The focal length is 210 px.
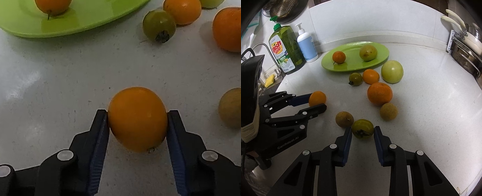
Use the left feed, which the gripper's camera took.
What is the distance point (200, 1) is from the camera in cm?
17.4

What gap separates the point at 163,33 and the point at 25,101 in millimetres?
126

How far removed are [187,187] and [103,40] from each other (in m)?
0.149

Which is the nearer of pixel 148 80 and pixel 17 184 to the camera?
pixel 17 184

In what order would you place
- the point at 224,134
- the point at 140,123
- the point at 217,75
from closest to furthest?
1. the point at 140,123
2. the point at 224,134
3. the point at 217,75

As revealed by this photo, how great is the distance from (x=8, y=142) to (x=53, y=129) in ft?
0.129

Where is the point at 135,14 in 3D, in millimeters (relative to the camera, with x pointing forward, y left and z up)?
(202, -14, 84)

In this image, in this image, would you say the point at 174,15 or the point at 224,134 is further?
the point at 174,15

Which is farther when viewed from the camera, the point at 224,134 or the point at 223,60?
the point at 223,60

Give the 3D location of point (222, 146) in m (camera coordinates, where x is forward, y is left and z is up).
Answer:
(0.128, -0.066, -0.034)

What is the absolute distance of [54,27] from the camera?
0.588 ft

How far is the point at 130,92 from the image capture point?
0.115 meters

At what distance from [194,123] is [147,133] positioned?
5.0 cm

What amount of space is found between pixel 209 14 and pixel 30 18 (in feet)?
0.615

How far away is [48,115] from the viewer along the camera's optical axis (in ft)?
0.509

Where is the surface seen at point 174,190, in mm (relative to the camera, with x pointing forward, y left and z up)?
(119, -32, -58)

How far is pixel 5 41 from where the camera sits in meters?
0.206

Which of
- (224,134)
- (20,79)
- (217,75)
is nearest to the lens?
(224,134)

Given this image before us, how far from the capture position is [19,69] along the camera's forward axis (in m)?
0.182

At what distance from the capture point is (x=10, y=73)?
181 millimetres

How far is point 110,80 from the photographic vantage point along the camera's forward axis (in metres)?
0.165

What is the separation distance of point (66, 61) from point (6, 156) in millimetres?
95

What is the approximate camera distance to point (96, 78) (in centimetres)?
16.8
